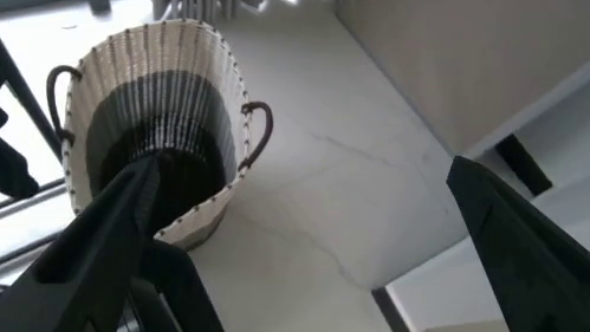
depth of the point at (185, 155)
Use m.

Close to 1.117 m.

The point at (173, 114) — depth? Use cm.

Roughly 103.7 cm.

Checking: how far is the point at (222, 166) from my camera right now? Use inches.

40.9 in.

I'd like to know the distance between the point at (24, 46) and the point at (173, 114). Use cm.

~72.3 cm

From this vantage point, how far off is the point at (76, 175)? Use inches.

25.3 in.

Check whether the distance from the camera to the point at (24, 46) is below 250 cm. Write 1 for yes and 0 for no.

1

